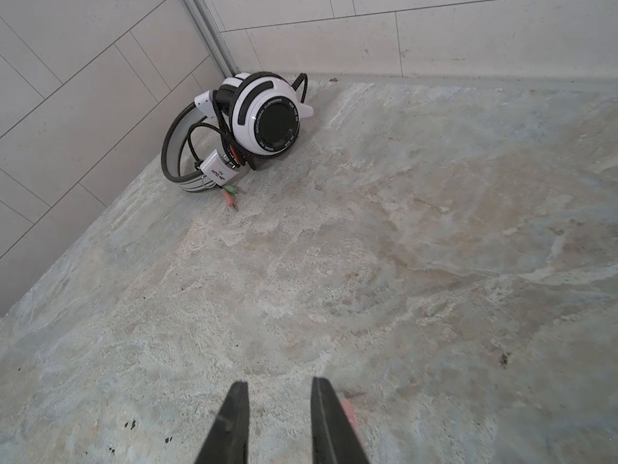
- Fingertips to the white-and-black headset at <255, 98>: how far?
(A) 17.3 centimetres
(B) 70.8 centimetres
(C) 35.1 centimetres
(D) 8.6 centimetres
- (C)
